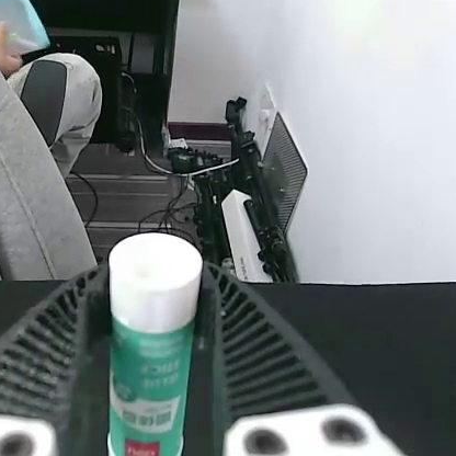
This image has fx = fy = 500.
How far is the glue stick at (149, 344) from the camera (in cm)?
12.7
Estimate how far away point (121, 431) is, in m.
0.140
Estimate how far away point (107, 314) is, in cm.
12.6
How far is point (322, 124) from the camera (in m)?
1.085
